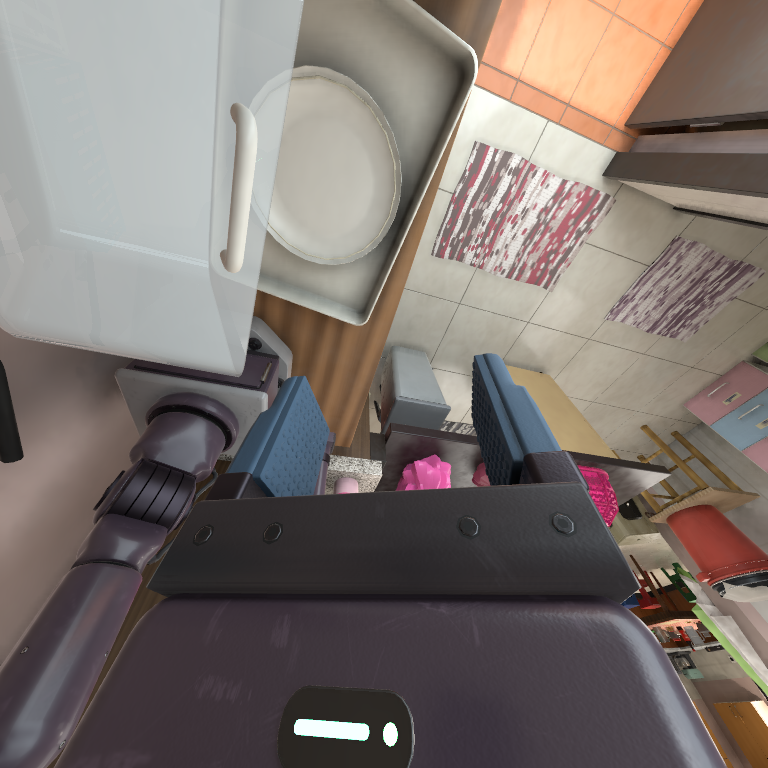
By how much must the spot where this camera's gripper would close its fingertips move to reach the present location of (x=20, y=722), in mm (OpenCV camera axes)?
(-238, 212, 47)

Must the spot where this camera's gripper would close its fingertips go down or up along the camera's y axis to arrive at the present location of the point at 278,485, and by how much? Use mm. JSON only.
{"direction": "down", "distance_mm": 28}

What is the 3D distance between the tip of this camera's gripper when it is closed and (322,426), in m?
0.038

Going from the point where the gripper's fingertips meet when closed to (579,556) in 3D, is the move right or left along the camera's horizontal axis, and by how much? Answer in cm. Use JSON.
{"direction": "right", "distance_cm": 3.1}

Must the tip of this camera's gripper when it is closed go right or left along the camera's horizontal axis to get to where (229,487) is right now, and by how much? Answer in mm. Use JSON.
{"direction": "left", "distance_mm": 49}

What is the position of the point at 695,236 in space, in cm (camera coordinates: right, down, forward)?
(140.0, -66.3, 124.6)

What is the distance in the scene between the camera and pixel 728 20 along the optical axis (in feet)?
2.426

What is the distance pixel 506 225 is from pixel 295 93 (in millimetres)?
1107

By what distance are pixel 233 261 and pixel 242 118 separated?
7.2 centimetres

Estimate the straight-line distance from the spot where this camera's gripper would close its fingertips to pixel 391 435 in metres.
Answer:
0.766

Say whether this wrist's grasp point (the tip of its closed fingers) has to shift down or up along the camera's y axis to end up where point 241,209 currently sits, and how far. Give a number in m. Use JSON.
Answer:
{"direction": "up", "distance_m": 0.108}

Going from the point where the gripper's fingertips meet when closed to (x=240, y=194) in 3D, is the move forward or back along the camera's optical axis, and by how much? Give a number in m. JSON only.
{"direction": "forward", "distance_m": 0.025}

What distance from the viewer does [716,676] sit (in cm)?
493.8

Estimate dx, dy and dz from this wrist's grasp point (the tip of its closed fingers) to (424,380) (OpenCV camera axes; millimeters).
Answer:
(191, -23, 1201)

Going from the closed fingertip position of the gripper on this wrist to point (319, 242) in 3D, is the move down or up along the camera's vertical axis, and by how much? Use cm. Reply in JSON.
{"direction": "up", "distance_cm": 22.4}

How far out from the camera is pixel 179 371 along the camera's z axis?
0.428 meters

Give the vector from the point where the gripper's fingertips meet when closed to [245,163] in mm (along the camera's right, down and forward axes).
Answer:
(-78, -124, 17)

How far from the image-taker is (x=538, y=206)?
1.134 metres

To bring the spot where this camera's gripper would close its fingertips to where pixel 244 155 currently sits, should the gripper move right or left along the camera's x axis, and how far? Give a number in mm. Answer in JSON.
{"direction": "left", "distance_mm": 77}
